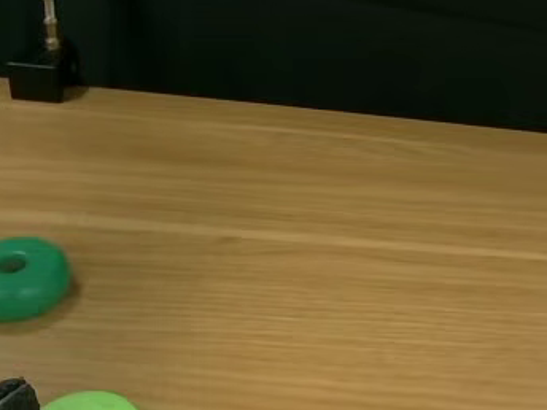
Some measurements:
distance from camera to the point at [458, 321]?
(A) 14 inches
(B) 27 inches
A
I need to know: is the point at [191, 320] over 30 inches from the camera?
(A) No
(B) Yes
A
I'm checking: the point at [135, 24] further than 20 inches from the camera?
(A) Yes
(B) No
A
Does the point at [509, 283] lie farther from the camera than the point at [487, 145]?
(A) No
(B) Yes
A
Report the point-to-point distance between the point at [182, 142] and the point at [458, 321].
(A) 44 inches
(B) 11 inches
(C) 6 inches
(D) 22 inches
B
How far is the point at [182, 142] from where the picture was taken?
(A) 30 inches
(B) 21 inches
B
